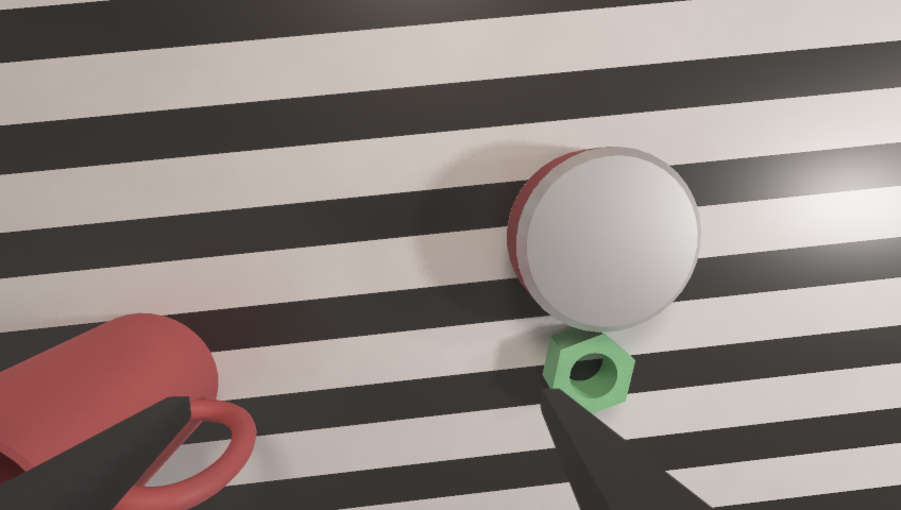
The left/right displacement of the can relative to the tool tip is 9.5 cm to the right.
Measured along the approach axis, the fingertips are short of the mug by 4.9 cm.
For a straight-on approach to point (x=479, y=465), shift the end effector 4.4 cm to the right and 9.9 cm down.
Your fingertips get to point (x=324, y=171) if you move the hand 3.5 cm to the left, 6.3 cm up and 11.5 cm forward.
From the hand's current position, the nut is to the right.
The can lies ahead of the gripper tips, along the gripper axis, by 8.1 cm.
